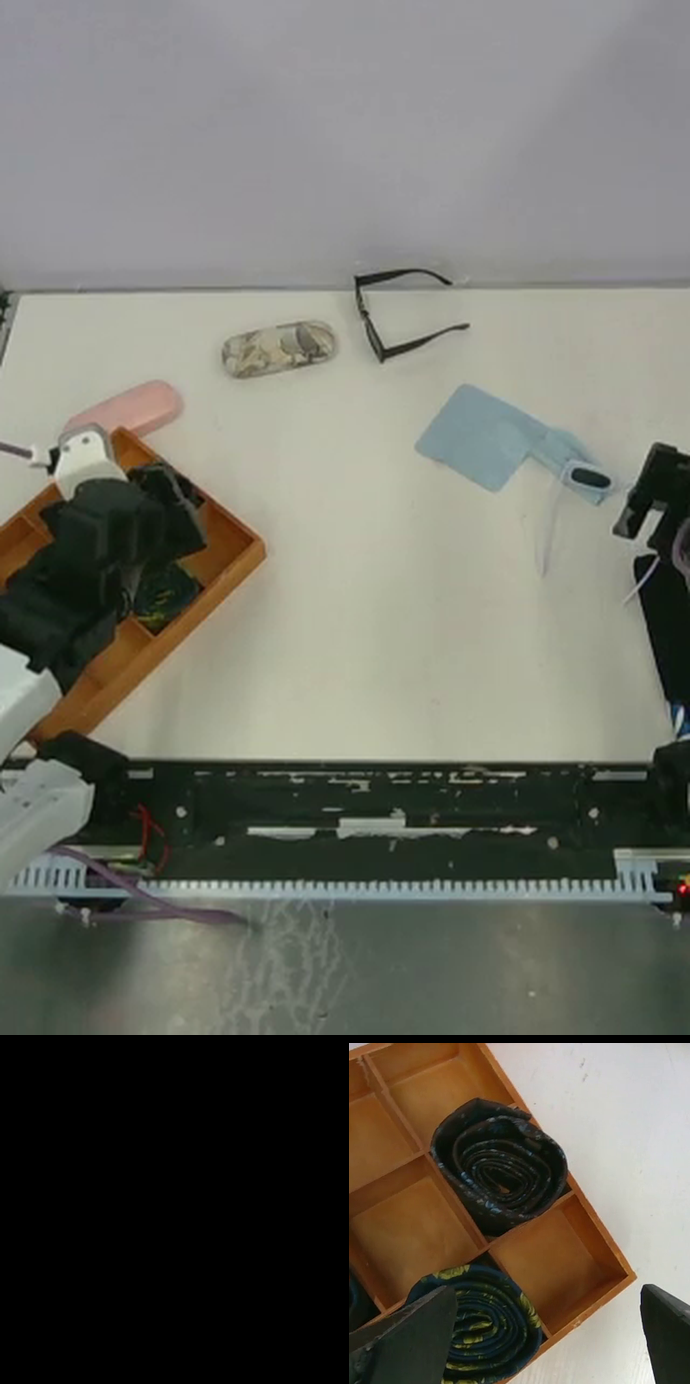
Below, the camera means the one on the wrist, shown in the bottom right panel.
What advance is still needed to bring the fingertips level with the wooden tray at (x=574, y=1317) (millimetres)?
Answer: 46
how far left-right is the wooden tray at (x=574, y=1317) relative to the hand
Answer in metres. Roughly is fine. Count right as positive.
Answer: +0.02
